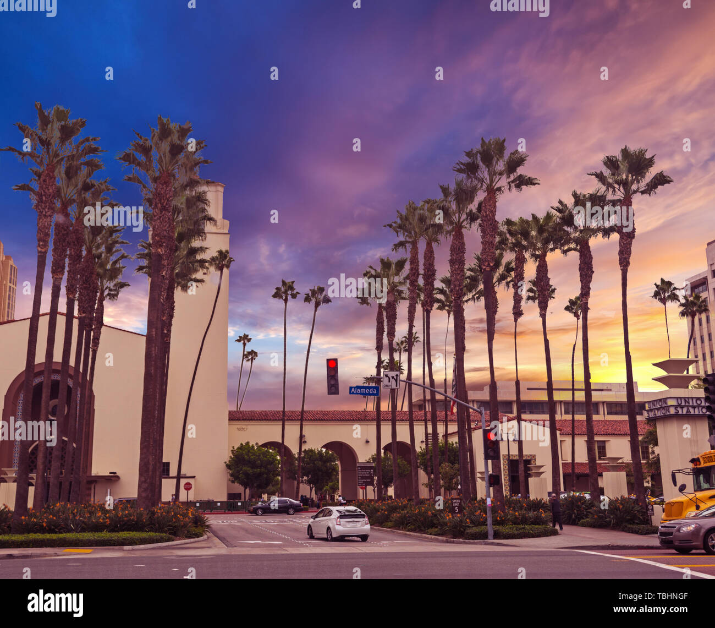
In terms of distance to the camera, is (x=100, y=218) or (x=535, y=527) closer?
(x=535, y=527)

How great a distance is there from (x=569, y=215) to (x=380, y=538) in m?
19.7

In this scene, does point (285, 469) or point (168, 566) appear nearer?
point (168, 566)

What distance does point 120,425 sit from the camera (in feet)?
207

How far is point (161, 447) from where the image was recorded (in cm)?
4041

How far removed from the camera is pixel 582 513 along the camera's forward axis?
3350 centimetres

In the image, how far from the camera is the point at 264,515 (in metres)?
57.2

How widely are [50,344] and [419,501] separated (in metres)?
21.6

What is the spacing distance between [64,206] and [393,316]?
2225cm

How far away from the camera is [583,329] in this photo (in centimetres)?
3694

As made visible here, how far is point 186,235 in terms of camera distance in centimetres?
3925

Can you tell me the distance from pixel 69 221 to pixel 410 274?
20512 mm

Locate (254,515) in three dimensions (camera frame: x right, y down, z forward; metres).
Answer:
(-8.91, 17.39, 59.16)

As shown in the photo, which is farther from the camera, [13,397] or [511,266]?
[13,397]

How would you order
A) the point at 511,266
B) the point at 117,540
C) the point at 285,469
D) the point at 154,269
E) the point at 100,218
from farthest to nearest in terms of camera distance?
the point at 285,469, the point at 511,266, the point at 100,218, the point at 154,269, the point at 117,540

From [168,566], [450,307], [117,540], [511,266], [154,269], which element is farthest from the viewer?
[450,307]

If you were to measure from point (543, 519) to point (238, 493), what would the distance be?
47551 mm

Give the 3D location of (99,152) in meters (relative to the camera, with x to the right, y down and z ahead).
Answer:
(-12.36, -7.74, 32.78)

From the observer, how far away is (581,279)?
37.8 meters

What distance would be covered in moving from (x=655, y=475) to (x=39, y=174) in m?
59.0

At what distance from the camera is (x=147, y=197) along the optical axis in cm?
3494

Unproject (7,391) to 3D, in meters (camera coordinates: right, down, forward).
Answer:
(-30.66, 6.80, 60.06)
